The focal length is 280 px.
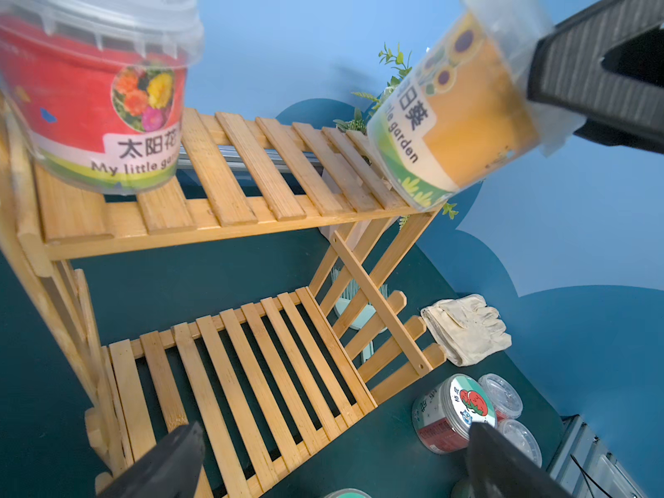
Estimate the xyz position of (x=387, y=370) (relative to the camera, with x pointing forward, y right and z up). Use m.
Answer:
(0.445, 0.091, -0.188)

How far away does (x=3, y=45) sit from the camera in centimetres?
8.3

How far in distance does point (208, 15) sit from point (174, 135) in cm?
38.2

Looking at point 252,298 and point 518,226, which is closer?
point 252,298

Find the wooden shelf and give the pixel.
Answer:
[243,172]

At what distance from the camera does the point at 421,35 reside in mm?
602

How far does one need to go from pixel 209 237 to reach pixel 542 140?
0.488 ft

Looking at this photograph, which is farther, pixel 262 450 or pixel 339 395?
pixel 339 395

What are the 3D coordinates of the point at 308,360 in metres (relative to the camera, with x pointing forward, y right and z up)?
(0.394, -0.035, -0.153)

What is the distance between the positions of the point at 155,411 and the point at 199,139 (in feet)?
0.920

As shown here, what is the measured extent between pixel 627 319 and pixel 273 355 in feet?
2.057

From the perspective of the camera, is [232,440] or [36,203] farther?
[232,440]

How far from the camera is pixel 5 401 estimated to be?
25.5 centimetres

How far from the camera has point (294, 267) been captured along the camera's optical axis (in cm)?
50.4

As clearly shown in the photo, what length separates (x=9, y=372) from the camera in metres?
0.269

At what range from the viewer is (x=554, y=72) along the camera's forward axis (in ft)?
0.301

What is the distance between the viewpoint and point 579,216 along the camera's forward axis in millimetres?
527

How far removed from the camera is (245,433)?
296 millimetres
